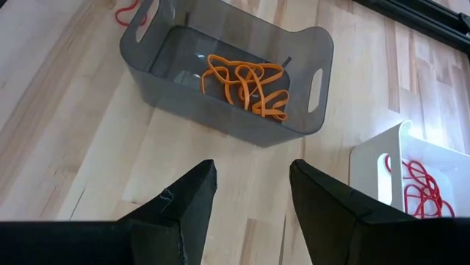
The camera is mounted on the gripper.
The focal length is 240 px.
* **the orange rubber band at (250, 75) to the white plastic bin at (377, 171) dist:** 18.5 cm.
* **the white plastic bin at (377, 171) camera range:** 26.5 cm.
